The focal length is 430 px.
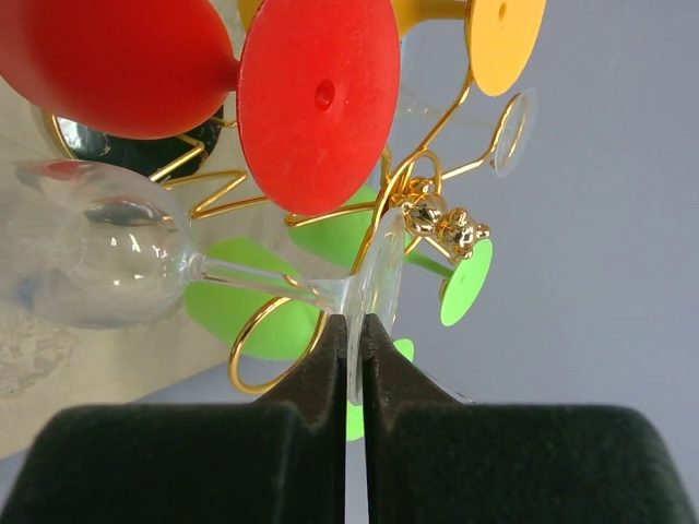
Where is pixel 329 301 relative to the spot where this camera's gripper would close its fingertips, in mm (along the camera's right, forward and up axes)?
(-9, 4, 4)

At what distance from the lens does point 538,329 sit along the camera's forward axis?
637 millimetres

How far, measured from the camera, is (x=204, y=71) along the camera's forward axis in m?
0.156

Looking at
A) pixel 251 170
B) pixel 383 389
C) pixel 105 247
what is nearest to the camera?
pixel 383 389

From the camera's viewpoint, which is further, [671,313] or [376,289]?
[671,313]

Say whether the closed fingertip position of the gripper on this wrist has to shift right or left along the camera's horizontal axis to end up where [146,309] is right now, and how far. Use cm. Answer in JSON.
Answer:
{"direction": "left", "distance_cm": 8.1}

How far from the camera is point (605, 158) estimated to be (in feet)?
1.762

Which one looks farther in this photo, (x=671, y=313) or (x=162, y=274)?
(x=671, y=313)

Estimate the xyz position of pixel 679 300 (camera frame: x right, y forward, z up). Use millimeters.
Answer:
(401, 525, -41)

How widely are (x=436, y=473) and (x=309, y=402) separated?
0.046 meters

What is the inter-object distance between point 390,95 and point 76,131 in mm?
306

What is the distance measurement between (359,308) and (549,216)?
531 millimetres

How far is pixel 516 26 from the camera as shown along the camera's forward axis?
21.8 centimetres

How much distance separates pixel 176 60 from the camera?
0.504ft

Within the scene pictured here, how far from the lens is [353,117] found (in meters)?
0.147

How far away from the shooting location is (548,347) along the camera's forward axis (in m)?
0.636

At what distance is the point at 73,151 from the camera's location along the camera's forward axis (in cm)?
34.5

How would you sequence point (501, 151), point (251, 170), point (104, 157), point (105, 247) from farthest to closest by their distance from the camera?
1. point (104, 157)
2. point (501, 151)
3. point (105, 247)
4. point (251, 170)

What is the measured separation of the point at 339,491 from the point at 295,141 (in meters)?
0.096

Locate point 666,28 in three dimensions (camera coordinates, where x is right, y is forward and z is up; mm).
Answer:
(347, 475, 268)

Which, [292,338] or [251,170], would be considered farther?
[292,338]

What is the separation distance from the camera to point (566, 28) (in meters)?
0.530

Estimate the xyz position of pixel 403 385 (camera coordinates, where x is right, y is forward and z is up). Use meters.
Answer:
(0.009, 0.082, -0.023)

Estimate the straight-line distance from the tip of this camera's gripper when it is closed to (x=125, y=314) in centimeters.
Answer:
8.9

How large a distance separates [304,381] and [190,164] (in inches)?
15.59

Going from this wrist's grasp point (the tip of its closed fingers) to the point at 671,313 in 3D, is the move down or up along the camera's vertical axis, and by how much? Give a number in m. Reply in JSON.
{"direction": "down", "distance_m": 0.042}

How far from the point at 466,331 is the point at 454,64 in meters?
0.412
